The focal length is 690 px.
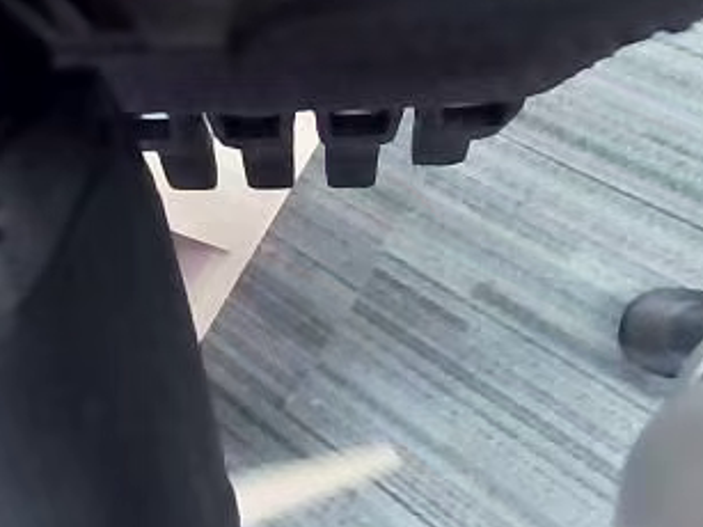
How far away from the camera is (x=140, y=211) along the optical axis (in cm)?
6.8

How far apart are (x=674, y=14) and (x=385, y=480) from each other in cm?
59.8

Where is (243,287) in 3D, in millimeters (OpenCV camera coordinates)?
(-110, 25, 694)

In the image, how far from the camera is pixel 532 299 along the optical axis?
0.60 metres

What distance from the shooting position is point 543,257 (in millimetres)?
606

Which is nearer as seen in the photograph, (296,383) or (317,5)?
(317,5)

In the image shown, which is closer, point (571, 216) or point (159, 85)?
point (159, 85)

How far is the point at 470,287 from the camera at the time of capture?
622 millimetres

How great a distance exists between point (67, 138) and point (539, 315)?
575 mm

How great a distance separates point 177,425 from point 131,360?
0.037 feet

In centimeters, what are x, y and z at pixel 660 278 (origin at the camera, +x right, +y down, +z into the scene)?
(24.2, 1.2, 57.6)

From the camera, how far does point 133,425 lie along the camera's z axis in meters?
0.07

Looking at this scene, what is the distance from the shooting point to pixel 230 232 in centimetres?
65.4

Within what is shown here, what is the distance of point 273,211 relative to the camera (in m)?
0.69

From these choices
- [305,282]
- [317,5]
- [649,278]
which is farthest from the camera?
[305,282]

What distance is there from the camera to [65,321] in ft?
0.19
